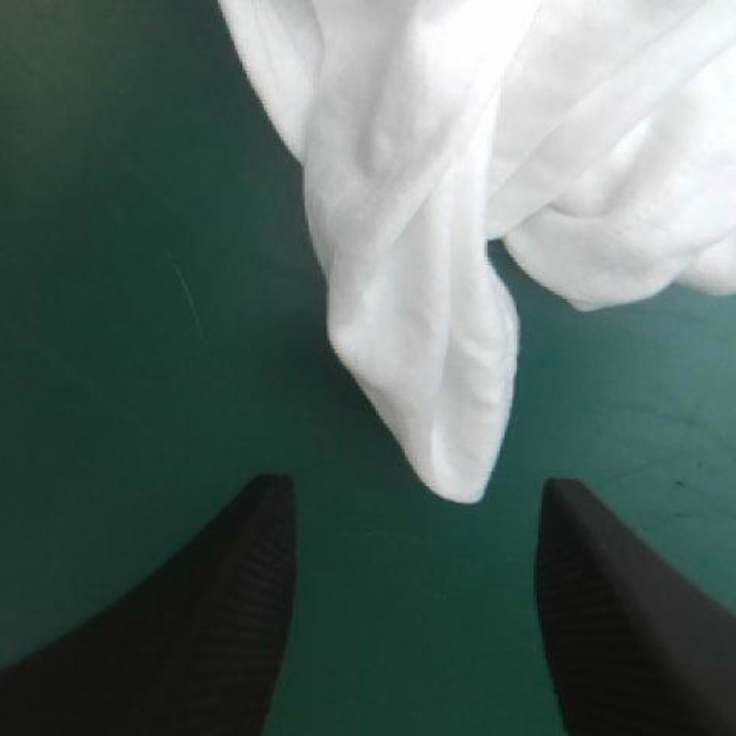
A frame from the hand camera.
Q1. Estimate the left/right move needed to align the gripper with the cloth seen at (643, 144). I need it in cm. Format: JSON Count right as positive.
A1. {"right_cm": 4.9}

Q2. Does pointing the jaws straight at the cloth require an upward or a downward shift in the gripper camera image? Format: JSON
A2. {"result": "up"}

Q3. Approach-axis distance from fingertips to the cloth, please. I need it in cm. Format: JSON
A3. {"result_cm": 6.5}

